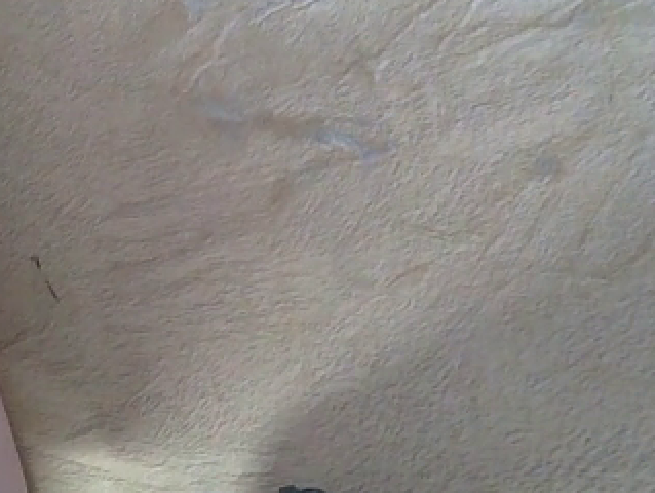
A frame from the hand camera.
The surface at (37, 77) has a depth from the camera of 12 cm.
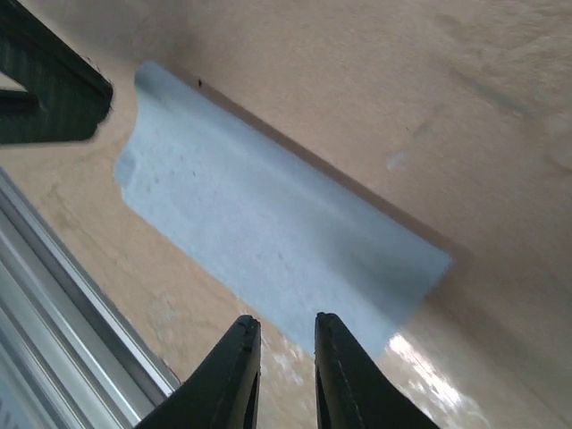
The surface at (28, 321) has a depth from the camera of 22 cm.
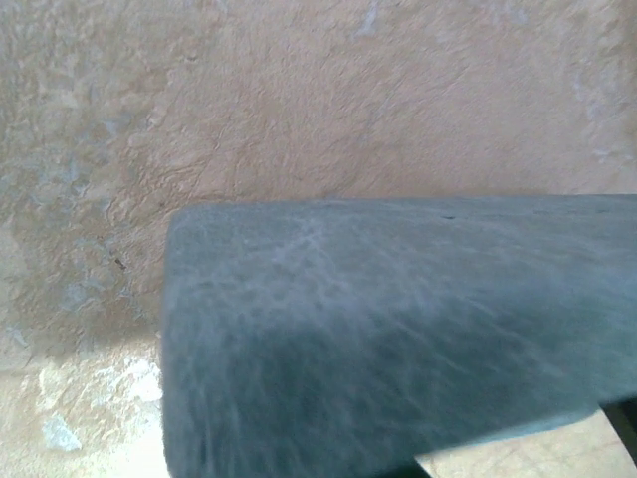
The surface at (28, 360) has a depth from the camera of 10 cm.
